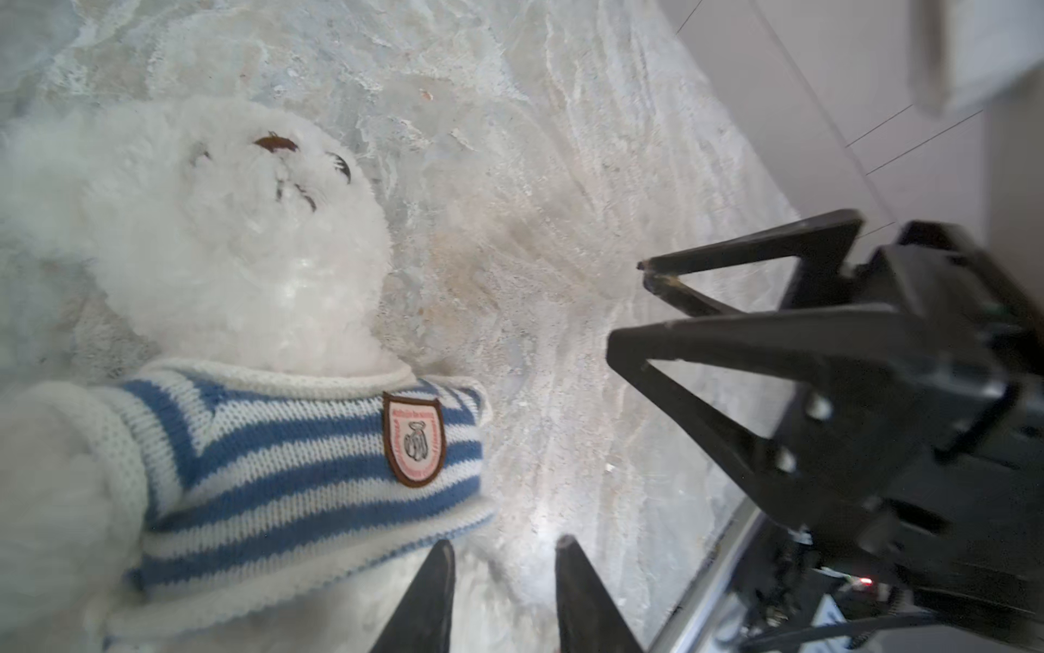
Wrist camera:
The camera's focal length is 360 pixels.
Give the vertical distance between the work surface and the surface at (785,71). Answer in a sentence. The surface at (785,71) is 37 millimeters above the work surface.
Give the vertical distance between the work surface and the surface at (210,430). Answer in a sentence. Relative to the work surface, the height of the surface at (210,430) is 95 millimeters.
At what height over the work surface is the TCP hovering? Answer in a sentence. The fingertips are 141 millimeters off the work surface.
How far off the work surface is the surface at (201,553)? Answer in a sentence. The surface at (201,553) is 92 millimeters above the work surface.
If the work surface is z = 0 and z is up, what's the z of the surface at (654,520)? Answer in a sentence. Measured up from the work surface, the surface at (654,520) is at 0 millimeters.
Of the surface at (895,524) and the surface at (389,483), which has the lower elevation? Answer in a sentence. The one that's lower is the surface at (389,483).
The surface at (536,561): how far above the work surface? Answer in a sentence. The surface at (536,561) is 0 millimeters above the work surface.
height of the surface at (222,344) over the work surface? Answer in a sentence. The surface at (222,344) is 82 millimeters above the work surface.
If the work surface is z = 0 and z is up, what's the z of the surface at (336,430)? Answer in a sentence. Relative to the work surface, the height of the surface at (336,430) is 87 millimeters.
